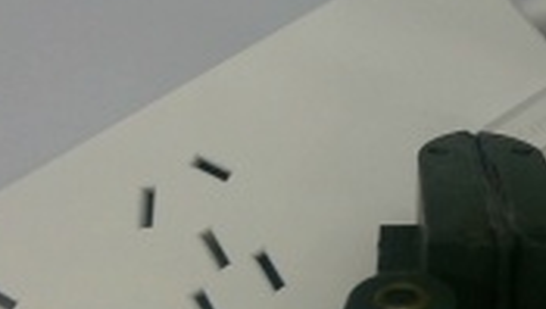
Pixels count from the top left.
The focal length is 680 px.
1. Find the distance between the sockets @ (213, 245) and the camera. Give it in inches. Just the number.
5.1
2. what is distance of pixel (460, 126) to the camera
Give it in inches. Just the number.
5.0
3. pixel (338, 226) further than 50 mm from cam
Yes.
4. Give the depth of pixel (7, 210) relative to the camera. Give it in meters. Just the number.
0.142
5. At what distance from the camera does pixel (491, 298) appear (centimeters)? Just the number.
7.5
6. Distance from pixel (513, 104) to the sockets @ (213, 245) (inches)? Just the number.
2.5
